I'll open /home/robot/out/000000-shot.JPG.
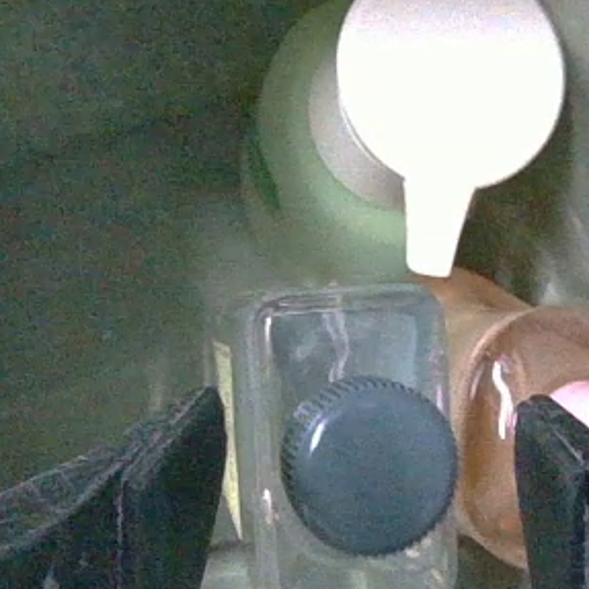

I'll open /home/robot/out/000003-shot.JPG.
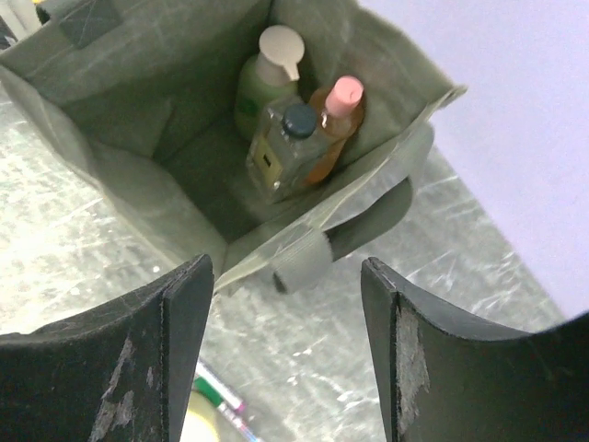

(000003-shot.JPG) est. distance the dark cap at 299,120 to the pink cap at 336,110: 1.6 in
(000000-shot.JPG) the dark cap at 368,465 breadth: 1.4 in
